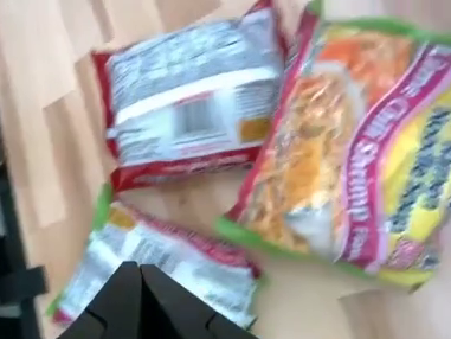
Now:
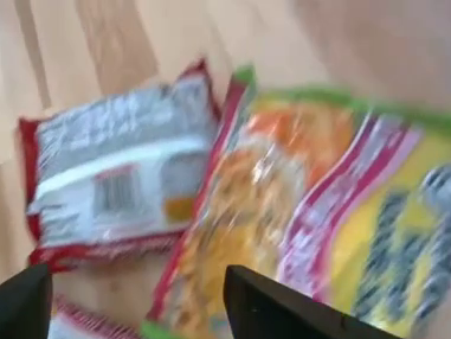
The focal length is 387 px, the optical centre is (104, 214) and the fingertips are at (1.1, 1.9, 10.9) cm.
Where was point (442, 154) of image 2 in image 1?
out of view
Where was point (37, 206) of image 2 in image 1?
[115, 131]
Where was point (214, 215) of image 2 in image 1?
[290, 131]
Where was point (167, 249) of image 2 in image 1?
[238, 164]
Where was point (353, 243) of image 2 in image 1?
[403, 151]
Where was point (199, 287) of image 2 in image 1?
[277, 189]
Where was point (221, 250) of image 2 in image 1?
[294, 159]
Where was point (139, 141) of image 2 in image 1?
[215, 71]
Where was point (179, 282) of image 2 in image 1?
[260, 185]
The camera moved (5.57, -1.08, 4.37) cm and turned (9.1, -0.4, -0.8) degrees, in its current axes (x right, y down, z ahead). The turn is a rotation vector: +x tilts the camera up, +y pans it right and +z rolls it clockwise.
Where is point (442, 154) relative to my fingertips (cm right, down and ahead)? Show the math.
Match in image 1: out of view, so can't triangulate
Depth ≈ 15.7 cm
Right of the camera ≈ 13.9 cm
Down from the camera ≈ -2.4 cm
Offset = (right, down, depth) − fingertips = (13.9, -2.4, 15.7) − (1.1, 1.9, 10.9) = (12.8, -4.3, 4.8) cm
Between the fingers? no
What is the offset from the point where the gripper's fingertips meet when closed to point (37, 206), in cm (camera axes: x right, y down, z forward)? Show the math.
Match in image 1: (115, 131)
Lens distortion: small
Corrected for the turn = (115, 131) rotated by (-9.1, 0.4, 0.8) degrees = (118, 194)
Shift in x = 118 − 37 = 81 px
Pixels from centre = 118 − 104 = 14 px
Depth = (focal length × move right − pixels from centre × move ahead) / shift = (387 × 5.57 − 14 × 4.37) / 81 = (2155.59 − 61.18) / 81 = 2094.41 / 81 = 25.9 cm
Right of the camera = (x − centre x) × depth / focal length = (37 − 104) × 25.9 / 387 = -4.5 cm
Down from the camera = (y − centre y) × depth / focal length = (206 − 214) × 25.9 / 387 = -0.5 cm
Offset = (right, down, depth) − fingertips = (-4.5, -0.5, 25.9) − (1.1, 1.9, 10.9) = (-5.6, -2.4, 15.0) cm
Between the fingers? no
